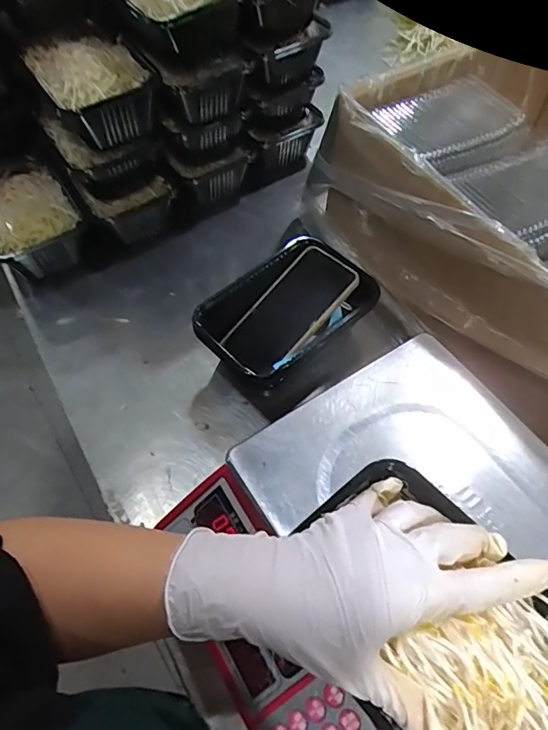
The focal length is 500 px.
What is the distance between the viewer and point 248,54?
1.896 feet

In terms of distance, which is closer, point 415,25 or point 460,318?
point 460,318

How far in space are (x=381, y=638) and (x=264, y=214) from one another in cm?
61.4

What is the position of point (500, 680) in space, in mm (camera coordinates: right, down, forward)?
(111, 155, 244)

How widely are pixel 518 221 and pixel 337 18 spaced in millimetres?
814

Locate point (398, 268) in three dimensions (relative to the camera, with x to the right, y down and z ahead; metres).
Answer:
(0.129, -0.100, 0.515)

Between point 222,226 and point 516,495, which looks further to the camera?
point 222,226

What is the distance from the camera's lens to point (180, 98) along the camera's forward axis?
56.0 cm

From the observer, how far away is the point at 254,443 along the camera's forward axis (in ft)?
1.342

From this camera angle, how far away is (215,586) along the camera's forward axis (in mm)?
248

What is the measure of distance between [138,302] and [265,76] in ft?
1.083

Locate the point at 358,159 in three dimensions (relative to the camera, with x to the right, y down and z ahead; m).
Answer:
(0.083, -0.203, 0.493)

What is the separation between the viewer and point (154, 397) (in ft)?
1.813

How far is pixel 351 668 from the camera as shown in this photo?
0.798 ft

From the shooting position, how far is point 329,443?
40.3 cm

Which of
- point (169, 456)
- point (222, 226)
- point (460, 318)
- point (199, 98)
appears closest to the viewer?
point (460, 318)

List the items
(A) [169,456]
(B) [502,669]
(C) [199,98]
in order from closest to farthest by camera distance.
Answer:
(B) [502,669], (A) [169,456], (C) [199,98]

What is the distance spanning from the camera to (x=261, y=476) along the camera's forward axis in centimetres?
39.3

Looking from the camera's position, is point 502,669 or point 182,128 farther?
point 182,128

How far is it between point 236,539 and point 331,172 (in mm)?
422

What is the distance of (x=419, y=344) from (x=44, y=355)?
42.2cm

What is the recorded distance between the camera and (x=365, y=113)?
0.483 m
